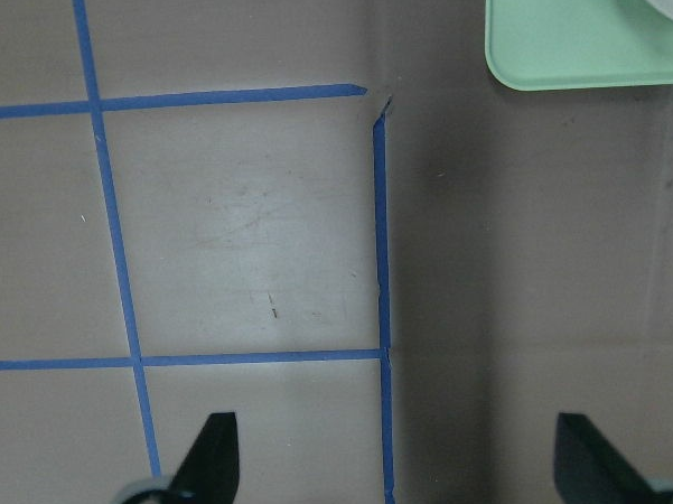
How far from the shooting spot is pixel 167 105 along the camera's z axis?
0.440 metres

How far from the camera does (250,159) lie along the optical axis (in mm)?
448

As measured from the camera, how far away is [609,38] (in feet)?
1.341

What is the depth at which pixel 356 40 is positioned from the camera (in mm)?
422

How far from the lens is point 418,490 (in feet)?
1.701

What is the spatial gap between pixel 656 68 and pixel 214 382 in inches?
18.50

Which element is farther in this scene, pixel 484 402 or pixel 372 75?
pixel 484 402

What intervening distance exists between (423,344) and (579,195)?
7.42 inches

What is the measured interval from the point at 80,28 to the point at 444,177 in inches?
12.79

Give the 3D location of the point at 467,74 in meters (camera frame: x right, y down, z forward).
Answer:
(0.107, -0.145, 0.424)

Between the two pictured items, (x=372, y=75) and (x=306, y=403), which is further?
(x=306, y=403)

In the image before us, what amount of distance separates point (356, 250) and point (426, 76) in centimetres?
15.7

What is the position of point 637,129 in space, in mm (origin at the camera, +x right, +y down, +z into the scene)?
(249, -101, 428)

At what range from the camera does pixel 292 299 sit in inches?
18.75

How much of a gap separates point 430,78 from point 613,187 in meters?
0.181

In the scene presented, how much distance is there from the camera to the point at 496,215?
1.477ft

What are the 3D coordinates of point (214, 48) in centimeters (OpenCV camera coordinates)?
(-10.0, -16.6, 42.8)

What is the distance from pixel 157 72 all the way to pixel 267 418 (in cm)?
33.0

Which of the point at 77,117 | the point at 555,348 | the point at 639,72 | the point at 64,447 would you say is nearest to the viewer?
the point at 639,72

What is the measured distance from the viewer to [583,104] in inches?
16.74

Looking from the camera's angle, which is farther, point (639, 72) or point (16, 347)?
point (16, 347)

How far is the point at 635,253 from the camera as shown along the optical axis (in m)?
0.452

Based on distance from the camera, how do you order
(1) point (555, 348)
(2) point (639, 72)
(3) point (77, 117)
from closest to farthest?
(2) point (639, 72) < (3) point (77, 117) < (1) point (555, 348)
